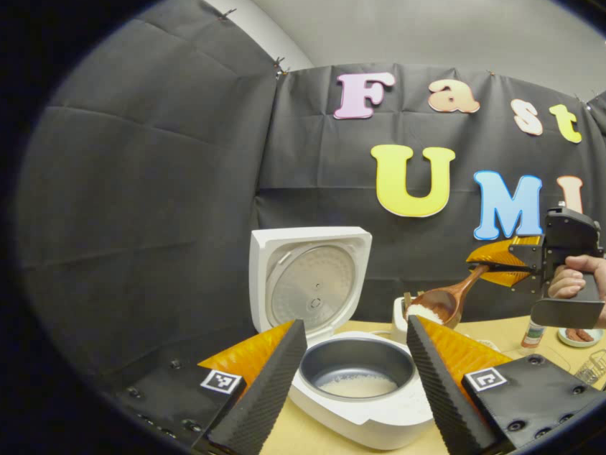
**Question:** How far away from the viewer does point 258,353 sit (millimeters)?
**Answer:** It's 104 mm away.

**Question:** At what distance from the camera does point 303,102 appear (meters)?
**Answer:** Depth: 1.061 m.

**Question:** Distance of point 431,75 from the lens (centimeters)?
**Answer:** Its depth is about 82.1 cm.

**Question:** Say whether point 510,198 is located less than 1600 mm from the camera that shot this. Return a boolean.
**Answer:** True

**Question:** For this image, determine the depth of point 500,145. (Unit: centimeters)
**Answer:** Depth: 69.9 cm.

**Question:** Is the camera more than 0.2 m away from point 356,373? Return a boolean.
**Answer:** True

